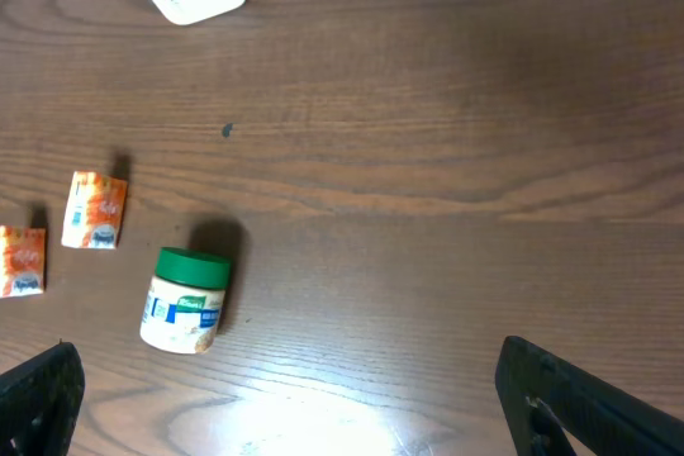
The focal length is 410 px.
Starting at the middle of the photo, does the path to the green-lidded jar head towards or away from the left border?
Towards

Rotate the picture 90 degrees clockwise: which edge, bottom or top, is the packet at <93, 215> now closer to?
Top

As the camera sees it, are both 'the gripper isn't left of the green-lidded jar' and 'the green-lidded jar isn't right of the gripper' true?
Yes

